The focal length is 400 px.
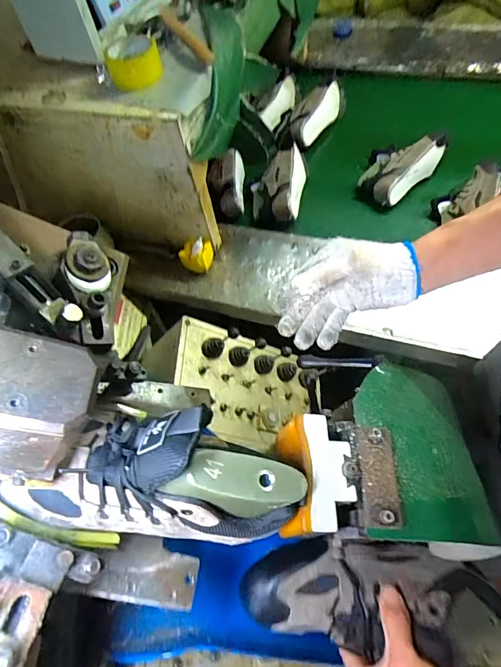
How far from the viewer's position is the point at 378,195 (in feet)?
3.293

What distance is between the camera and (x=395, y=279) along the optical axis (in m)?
0.411

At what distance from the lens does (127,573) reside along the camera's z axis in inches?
14.82

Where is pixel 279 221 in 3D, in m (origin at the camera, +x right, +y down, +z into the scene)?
(0.073, -0.283, 1.016)

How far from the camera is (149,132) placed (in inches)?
28.11

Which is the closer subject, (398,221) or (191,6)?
(191,6)

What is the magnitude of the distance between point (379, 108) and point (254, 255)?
2.281 ft

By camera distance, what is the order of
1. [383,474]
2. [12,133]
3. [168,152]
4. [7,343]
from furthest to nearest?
[12,133] → [168,152] → [383,474] → [7,343]

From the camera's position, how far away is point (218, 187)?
1.077 metres

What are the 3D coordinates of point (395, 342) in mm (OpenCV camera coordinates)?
(293, 18, 815)

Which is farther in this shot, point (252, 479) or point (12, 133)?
point (12, 133)

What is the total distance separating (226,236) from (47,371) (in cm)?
86.0

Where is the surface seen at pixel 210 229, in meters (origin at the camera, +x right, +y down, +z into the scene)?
(-0.091, -0.236, 0.918)

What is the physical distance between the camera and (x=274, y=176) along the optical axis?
103.3 cm

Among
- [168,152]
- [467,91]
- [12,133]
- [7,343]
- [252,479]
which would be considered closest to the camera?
[7,343]

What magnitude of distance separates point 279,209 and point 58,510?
0.857 meters

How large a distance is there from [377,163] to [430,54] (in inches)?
21.69

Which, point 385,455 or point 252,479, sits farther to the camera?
point 385,455

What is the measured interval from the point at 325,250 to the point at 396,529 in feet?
0.917

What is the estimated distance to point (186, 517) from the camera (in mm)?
322

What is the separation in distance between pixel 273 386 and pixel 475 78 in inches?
44.38

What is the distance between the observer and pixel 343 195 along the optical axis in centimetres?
106.9

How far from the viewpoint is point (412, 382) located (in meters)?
0.431
